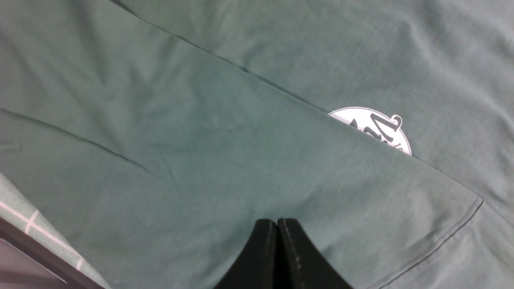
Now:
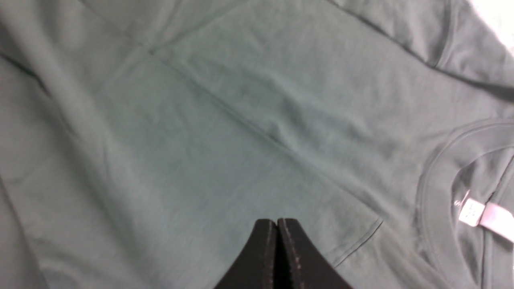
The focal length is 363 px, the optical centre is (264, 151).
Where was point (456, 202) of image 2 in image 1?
out of view
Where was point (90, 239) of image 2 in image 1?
[199, 118]
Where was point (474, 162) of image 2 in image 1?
out of view
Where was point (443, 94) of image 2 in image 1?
out of view
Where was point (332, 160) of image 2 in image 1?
[468, 76]
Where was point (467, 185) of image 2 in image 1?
out of view
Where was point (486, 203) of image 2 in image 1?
out of view
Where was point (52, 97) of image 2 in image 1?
out of view
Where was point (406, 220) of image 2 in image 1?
out of view
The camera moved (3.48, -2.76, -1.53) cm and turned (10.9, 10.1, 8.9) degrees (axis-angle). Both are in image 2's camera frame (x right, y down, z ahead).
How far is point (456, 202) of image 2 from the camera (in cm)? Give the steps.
Same point in image 1: out of view, so can't triangulate
Depth ≈ 31.7 cm
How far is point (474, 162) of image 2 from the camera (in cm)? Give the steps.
Same point in image 1: out of view, so can't triangulate
Depth ≈ 32.7 cm
